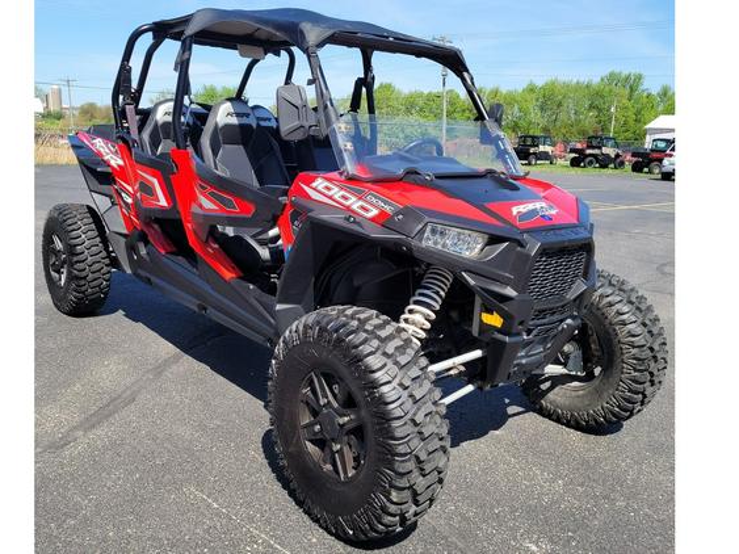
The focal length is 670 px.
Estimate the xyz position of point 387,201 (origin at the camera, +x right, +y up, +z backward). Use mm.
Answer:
(77, 318, -2817)

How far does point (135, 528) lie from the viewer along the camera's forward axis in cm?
264

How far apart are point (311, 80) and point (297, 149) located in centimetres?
154

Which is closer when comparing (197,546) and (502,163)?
(197,546)

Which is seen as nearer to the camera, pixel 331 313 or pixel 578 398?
pixel 331 313

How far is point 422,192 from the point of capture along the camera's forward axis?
114 inches

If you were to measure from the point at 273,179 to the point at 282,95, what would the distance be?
169 cm

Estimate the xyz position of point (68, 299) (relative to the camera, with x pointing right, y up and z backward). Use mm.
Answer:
(-2362, -181, -5192)

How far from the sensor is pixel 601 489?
311 cm

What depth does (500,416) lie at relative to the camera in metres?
3.83

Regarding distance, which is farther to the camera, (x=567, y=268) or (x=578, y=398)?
(x=578, y=398)

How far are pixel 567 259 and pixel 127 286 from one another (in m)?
4.75

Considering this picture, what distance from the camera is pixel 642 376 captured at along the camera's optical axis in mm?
3424

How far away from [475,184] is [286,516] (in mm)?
1678

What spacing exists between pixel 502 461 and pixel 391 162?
156 cm

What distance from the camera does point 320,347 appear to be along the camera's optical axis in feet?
8.80

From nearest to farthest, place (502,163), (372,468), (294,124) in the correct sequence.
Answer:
1. (372,468)
2. (294,124)
3. (502,163)

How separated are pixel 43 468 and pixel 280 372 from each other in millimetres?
1218

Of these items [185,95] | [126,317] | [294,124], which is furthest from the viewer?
[126,317]

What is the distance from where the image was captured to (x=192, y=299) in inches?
169

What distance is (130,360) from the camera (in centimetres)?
448

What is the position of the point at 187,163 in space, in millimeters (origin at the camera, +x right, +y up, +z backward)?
(-1089, 677, -3958)

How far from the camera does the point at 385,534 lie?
251 centimetres
